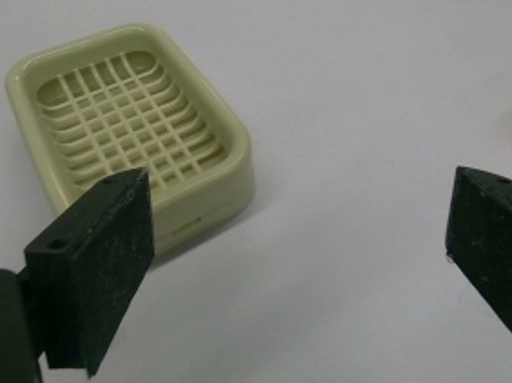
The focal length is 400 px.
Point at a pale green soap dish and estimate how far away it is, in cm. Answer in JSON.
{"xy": [118, 108], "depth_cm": 20.2}
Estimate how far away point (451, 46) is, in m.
0.268
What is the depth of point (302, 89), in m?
0.239
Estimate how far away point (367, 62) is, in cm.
25.6
